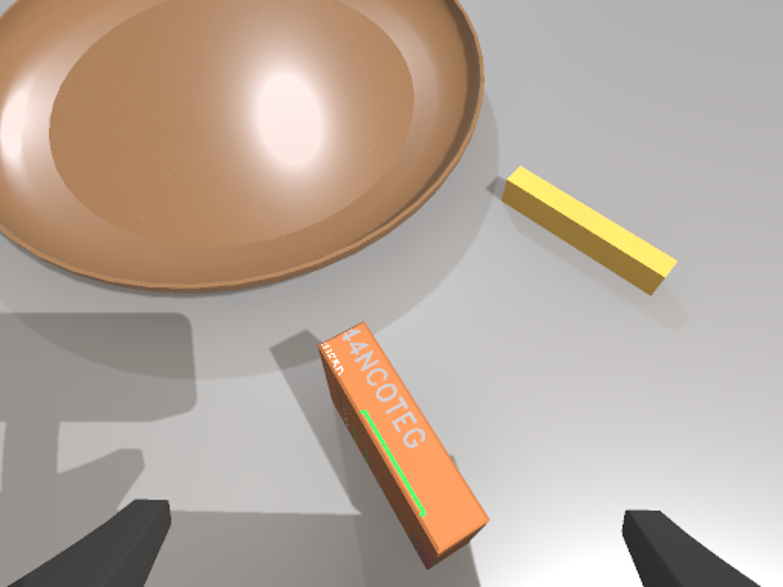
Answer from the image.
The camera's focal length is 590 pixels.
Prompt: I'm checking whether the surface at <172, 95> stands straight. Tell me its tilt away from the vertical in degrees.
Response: 90

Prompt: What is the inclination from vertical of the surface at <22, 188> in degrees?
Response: 69

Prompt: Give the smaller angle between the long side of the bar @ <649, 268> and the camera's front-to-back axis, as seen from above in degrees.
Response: 50

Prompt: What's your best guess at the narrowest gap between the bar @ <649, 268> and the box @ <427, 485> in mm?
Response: 94

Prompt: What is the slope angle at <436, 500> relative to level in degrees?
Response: 0

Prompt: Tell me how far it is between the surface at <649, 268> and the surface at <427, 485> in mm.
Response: 122

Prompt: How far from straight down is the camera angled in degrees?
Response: 29

